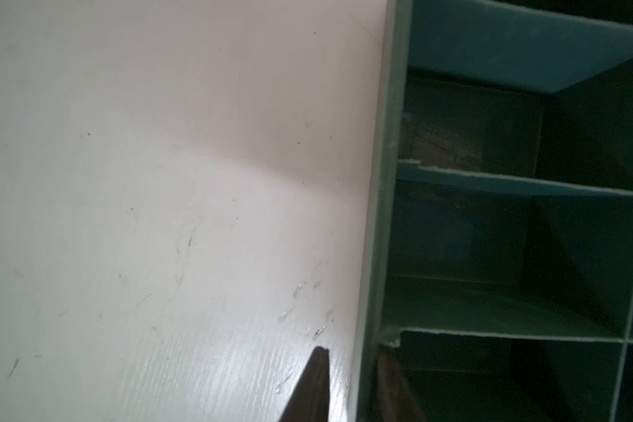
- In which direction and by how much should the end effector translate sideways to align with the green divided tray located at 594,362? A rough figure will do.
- right by 4in
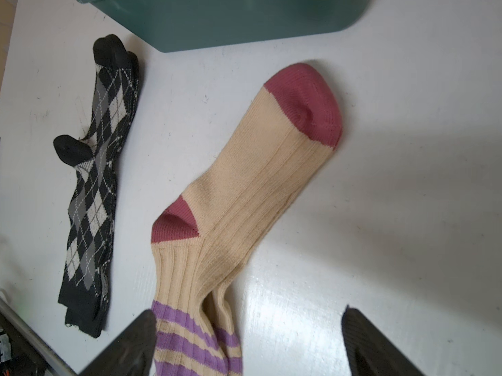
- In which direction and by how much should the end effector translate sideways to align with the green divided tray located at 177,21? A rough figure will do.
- left by 2in
